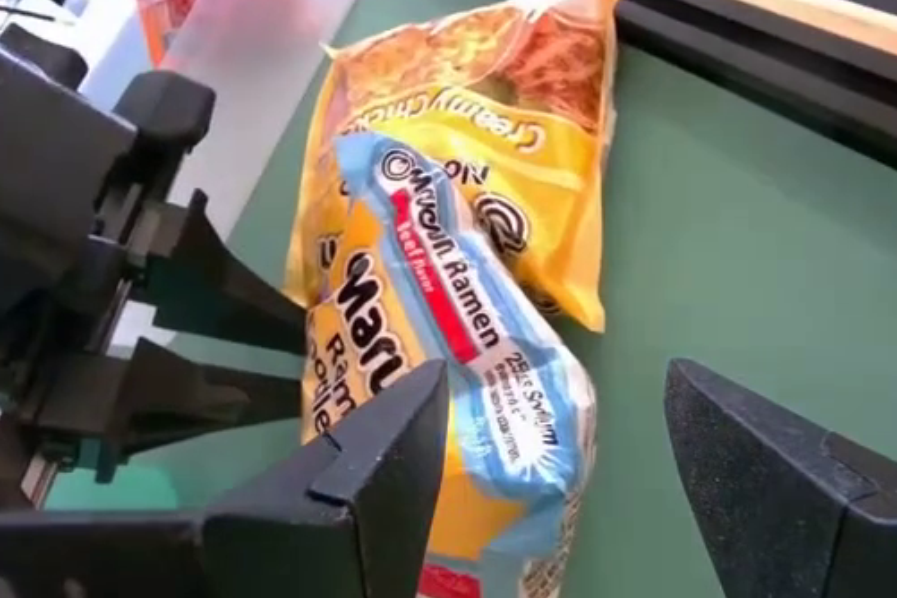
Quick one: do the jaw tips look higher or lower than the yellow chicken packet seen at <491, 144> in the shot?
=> lower
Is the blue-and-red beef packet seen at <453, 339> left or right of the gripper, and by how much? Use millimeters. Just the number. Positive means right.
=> -26
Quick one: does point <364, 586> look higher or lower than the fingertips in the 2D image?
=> lower
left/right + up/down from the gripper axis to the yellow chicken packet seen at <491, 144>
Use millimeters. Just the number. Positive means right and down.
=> (-18, -36)
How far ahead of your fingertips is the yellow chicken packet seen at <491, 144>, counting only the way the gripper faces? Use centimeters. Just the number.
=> 9.2
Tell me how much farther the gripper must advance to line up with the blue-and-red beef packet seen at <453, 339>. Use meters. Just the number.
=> 0.036
